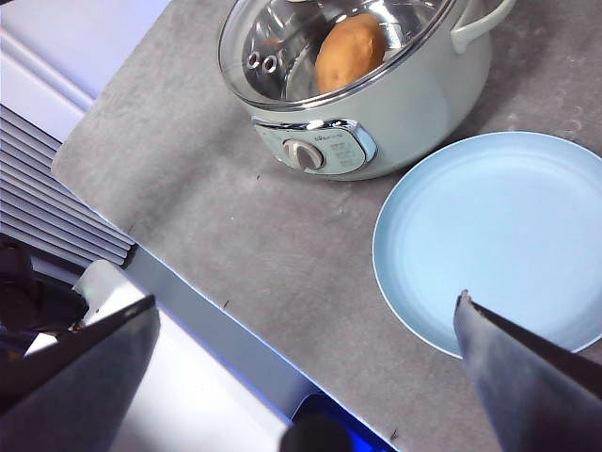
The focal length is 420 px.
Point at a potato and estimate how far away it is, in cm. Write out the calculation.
Location: (352, 49)
Edge pixels: (315, 66), (382, 33)
Apparent span = sqrt((382 - 315)^2 + (66 - 33)^2) = 75 px
True span: about 6.9 cm
Distance from the camera = focal length * true span / apparent span = 420 * 6.9 / 75 = 38.6 cm
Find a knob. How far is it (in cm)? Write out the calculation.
Location: (306, 157)
Edge pixels: (283, 147), (322, 164)
Apparent span = sqrt((322 - 283)^2 + (164 - 147)^2) = 43 px
True span: about 3.9 cm
Distance from the camera = focal length * true span / apparent span = 420 * 3.9 / 43 = 38.1 cm
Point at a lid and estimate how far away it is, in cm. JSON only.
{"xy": [270, 41], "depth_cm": 46.8}
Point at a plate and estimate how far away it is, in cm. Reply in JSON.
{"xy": [494, 217], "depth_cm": 36.8}
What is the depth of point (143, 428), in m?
0.461
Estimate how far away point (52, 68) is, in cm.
127.9
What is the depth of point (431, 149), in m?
0.399
